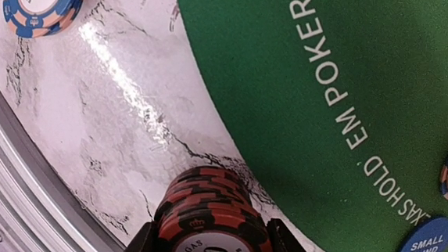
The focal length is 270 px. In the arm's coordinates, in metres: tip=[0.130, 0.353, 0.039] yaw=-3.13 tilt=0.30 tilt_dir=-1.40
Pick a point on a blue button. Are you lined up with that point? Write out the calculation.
Blue button: at (417, 249)
Where the gripper would land: (213, 234)
Gap right in the image: about 0.128 m
Gap up in the image: about -0.048 m
Image right, in the arm's axes = (cos(yaw), sin(yaw)) = (cos(-3.13), sin(-3.13)) = (-1.000, -0.012)
Image up, in the arm's axes = (-sin(yaw), cos(yaw)) = (0.012, -1.000)
Move = gap right * image right + gap up * image up = 0.128 * (-1.000, -0.012) + (-0.048) * (0.012, -1.000) = (-0.129, 0.046) m
New position = tip + move = (0.130, 0.353) + (-0.129, 0.046) = (0.001, 0.399) m
Length of the move = sqrt((-0.129)^2 + 0.046^2) = 0.137 m
Lined up (within 0.02 m)? 0.137 >= 0.02, so no
